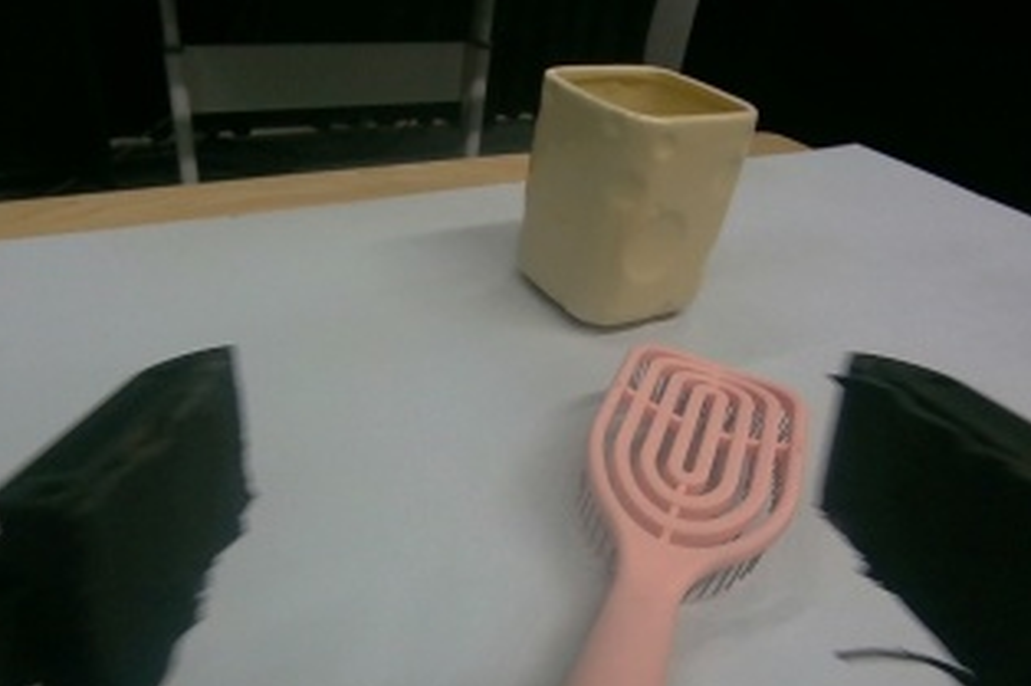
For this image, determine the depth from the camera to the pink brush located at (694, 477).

24.2 cm.

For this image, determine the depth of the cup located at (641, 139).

30.3 cm.

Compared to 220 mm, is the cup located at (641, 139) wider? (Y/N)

N.

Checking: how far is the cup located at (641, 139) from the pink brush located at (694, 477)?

14.8 cm.

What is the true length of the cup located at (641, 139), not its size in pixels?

13.9 cm.

